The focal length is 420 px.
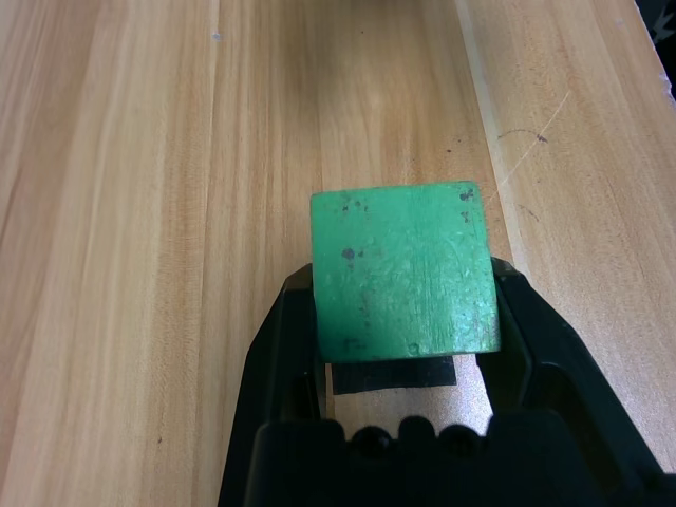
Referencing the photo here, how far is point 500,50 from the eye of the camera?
21.6cm

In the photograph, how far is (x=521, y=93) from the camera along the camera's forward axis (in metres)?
0.205

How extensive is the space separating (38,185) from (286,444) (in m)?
0.220

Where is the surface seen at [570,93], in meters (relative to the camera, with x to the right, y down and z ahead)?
(0.113, -0.080, 0.203)

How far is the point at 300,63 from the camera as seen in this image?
22.4 centimetres

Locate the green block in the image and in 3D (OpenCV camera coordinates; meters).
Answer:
(405, 270), at (0.016, 0.004, 0.103)

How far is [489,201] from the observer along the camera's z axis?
189 millimetres

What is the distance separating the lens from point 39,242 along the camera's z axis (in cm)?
20.1

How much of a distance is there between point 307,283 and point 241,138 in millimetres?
127

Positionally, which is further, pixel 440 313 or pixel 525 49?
pixel 525 49

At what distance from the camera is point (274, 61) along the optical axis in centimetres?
22.7

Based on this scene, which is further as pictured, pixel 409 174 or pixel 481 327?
pixel 409 174

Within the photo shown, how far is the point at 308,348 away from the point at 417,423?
31 mm

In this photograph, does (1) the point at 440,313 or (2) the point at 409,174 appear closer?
(1) the point at 440,313

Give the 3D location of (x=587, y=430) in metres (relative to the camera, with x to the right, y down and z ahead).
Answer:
(0.042, 0.029, 0.070)

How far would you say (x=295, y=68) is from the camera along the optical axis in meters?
0.224

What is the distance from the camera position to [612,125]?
0.195 meters
